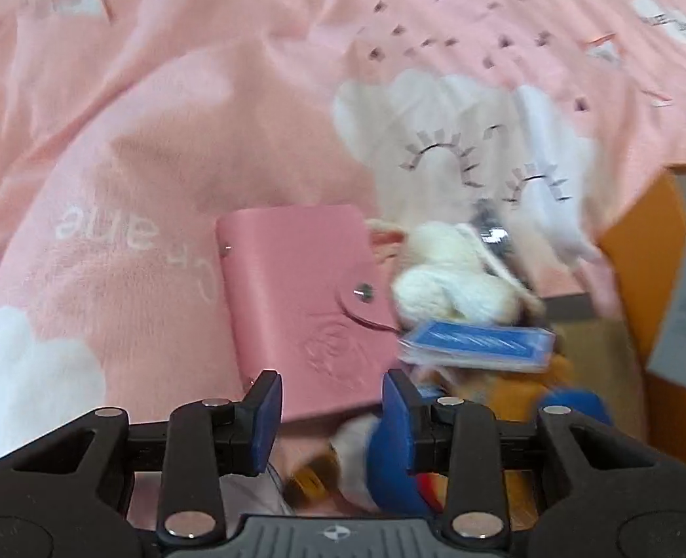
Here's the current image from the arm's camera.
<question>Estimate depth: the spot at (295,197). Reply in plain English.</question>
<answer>From the viewpoint of this photo, the spot at (295,197) is 27.1 centimeters away.</answer>
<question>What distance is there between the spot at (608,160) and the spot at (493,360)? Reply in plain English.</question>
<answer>The segment joining the spot at (608,160) and the spot at (493,360) has a length of 25.2 centimeters.</answer>
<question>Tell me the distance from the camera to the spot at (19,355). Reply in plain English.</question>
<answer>In this image, the depth of the spot at (19,355) is roughly 15.0 centimeters.</answer>
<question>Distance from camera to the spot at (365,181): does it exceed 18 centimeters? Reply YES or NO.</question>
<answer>YES</answer>
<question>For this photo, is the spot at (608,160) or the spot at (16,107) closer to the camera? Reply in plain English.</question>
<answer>Of the spot at (608,160) and the spot at (16,107), nearest the camera position is the spot at (16,107).</answer>
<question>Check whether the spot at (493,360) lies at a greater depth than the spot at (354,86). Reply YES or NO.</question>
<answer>NO</answer>
